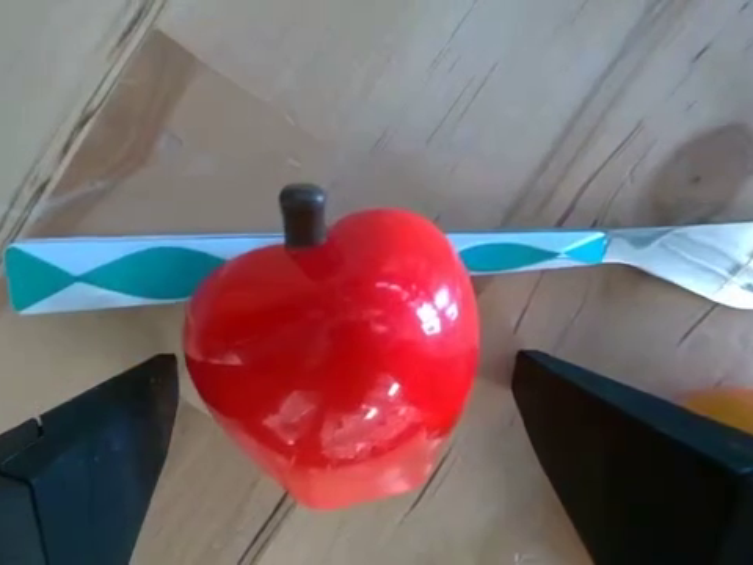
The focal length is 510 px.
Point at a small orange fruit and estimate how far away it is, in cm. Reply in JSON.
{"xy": [738, 411], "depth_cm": 9.4}
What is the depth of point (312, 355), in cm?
8.1
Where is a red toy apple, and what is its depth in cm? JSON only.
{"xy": [328, 353], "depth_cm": 8.1}
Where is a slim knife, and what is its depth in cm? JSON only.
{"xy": [109, 275], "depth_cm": 9.9}
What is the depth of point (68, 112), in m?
0.104
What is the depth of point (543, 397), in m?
0.095
